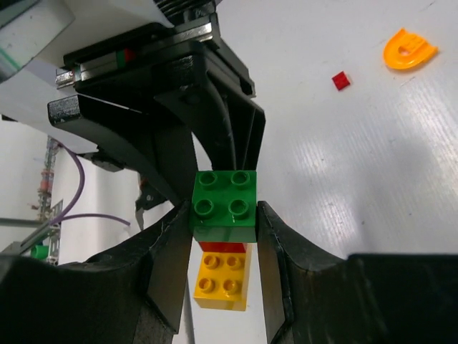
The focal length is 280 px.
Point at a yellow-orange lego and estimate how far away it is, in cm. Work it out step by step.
Location: (222, 284)
Opposite edges: (219, 309), (224, 253)
Apparent size = √((224 - 219)² + (309 - 253)²) = 56 px
True size ≈ 3.5 cm
Distance = focal length · true size / apparent size = 280 · 3.5 / 56 = 17.5 cm
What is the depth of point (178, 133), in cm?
18.8
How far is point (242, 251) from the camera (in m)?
0.187
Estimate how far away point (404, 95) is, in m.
0.301
